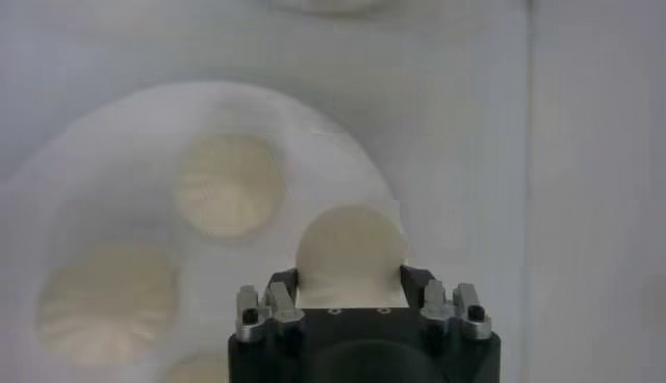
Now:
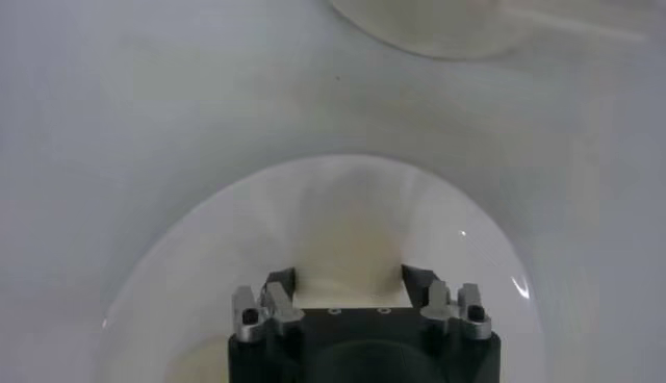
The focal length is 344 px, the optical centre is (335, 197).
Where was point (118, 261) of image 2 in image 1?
[4, 174]
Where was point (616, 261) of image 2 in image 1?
[470, 185]
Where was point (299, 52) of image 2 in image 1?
[179, 0]
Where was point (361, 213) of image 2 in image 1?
[239, 135]
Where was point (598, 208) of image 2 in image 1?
[453, 141]
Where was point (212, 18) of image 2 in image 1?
out of view
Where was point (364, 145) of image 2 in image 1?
[242, 81]
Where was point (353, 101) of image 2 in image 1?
[230, 44]
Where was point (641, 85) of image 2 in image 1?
[481, 45]
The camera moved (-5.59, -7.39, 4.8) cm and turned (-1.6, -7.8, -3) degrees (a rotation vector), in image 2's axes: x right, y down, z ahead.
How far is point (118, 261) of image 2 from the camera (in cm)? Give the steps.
In image 1: (4, 174)
Lens distortion: small
Without the rotation = (4, 174) rotated by (1.6, 7.8, 3) degrees = (85, 153)
Parallax in y = 153 - 261 = -108 px
Pixels from centre = 153 - 197 = -44 px
Depth = (focal length × move down - pixels from centre × move ahead) / parallax = (344 × (-7.39) - (-44) × 4.8) / (-108) = (-2542.16 - (-211.2)) / (-108) = -2330.96 / (-108) = 21.6 cm
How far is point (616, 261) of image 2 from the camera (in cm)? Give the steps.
In image 1: (470, 185)
Lens distortion: small
Without the rotation = (470, 185) rotated by (1.6, 7.8, 3) degrees = (528, 183)
Parallax in x = 528 - 616 = -88 px
Pixels from centre = 528 - 335 = 193 px
Depth = (focal length × move right - pixels from centre × move ahead) / parallax = (344 × (-5.59) - 193 × 4.8) / (-88) = (-1922.96 - 926.4) / (-88) = -2849.36 / (-88) = 32.4 cm
